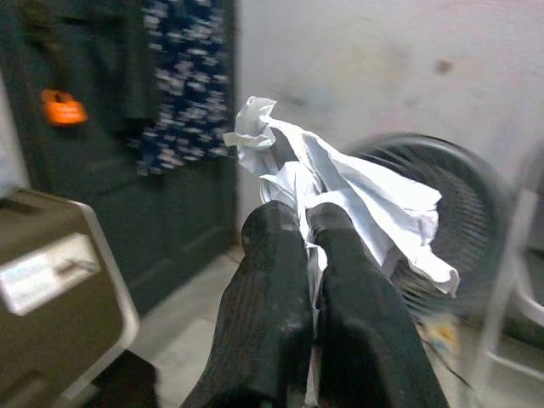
> how much behind the paper near (340, 194) is the spot at pixel (38, 155)
Tell me briefly.
It's 67.6 cm farther away.
> Can you tell how far the spot at pixel (469, 32) is from the camera? Tell me briefly.
Somewhere near 97.6 cm.
> The spot at pixel (443, 42) closer than 180 cm to the lens? (Y/N)
Y
> As seen in the photo, which lies farther from the camera: the spot at pixel (473, 363) or the spot at pixel (301, 290)? Tell me briefly.
The spot at pixel (473, 363) is farther.
> does the spot at pixel (80, 213) sit further than 30 cm away from the lens
(Y/N)
Y
